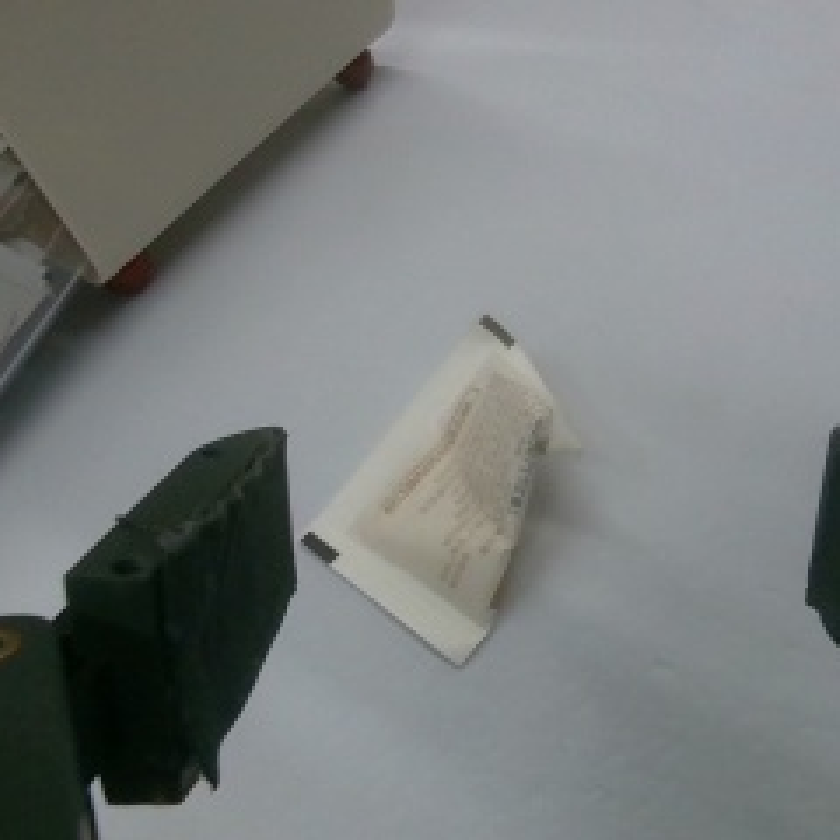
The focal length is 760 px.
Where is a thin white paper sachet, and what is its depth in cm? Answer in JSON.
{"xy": [418, 526], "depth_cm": 16.6}
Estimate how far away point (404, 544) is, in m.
0.166
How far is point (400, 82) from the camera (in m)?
0.292
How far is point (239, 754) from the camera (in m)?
0.148
